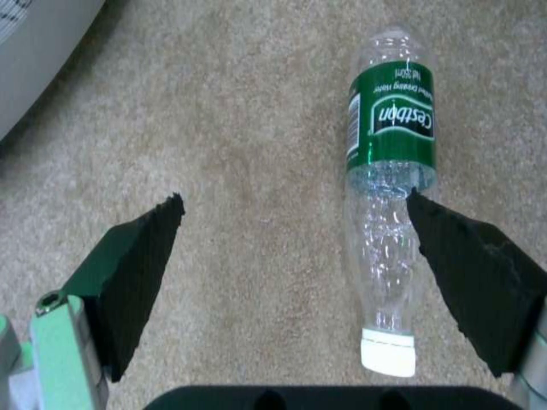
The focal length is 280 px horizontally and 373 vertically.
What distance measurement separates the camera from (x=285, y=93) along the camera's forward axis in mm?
259

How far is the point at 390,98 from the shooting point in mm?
185

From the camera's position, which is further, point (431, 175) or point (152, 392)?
point (152, 392)

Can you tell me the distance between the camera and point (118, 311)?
7.6cm

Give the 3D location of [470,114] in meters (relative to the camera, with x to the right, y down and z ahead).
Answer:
(0.172, -0.059, 0.239)

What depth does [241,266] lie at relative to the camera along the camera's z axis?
229mm

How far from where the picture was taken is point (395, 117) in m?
0.181

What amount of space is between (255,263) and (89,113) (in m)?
0.206

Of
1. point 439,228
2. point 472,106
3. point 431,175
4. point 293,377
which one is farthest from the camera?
point 472,106

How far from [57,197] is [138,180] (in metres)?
0.081

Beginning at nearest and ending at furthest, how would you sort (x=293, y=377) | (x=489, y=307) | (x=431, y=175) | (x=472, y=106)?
(x=489, y=307)
(x=431, y=175)
(x=293, y=377)
(x=472, y=106)

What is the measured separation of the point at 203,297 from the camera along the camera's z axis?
22.7 centimetres

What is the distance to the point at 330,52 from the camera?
0.265 meters

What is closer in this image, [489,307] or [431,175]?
[489,307]

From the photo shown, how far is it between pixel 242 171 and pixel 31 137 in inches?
8.47

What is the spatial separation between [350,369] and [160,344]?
0.489 feet

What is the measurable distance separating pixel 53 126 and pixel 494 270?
35.1 cm

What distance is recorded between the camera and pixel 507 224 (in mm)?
216

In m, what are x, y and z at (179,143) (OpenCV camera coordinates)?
(-0.087, -0.043, 0.258)

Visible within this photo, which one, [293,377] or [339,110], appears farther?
[339,110]

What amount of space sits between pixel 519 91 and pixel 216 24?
28.3 cm

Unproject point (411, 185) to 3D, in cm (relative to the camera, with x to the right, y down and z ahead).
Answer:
(8.9, -0.9, 17.8)

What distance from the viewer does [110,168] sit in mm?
261
